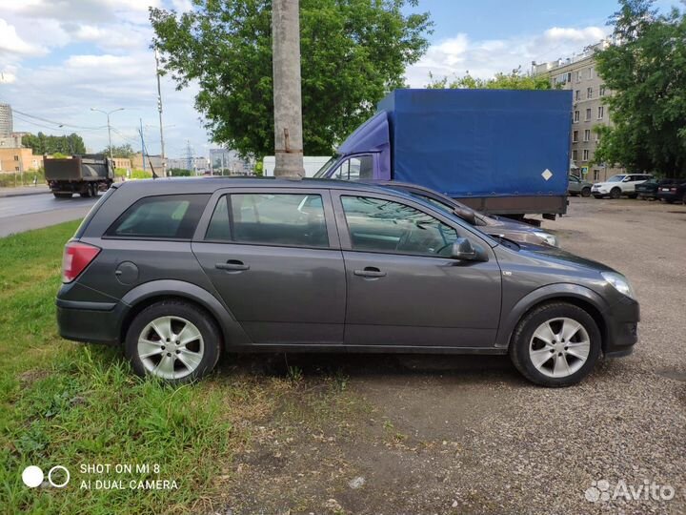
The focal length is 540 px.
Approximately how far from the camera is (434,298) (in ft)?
12.8

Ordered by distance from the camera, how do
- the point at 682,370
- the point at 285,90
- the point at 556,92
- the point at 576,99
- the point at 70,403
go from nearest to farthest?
the point at 70,403 < the point at 682,370 < the point at 285,90 < the point at 556,92 < the point at 576,99

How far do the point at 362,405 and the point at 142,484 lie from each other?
153 centimetres

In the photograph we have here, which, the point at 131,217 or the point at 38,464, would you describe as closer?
the point at 38,464

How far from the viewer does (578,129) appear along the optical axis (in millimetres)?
71312

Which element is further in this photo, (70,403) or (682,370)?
(682,370)

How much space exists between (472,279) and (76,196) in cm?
3706

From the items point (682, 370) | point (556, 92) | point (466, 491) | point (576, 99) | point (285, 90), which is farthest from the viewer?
point (576, 99)

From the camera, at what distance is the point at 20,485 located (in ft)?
8.86

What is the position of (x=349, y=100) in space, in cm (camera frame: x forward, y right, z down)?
(2053, 24, -598)

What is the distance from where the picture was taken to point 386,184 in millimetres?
6578

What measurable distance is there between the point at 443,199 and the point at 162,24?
17.8 meters

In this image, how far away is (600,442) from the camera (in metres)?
3.26

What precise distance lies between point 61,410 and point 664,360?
471cm

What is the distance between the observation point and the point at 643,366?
4.48 m

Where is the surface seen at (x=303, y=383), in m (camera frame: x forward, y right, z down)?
(4.08, -0.30, 0.96)

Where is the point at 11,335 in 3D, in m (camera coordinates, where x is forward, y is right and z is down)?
(5.16, -3.17, 0.74)

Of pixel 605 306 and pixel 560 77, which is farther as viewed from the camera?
pixel 560 77

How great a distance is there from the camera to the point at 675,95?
91.4 ft

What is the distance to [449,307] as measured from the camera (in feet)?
12.8

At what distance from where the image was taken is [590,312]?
160 inches

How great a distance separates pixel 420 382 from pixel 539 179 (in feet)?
23.9

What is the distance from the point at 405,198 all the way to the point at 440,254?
1.67 ft
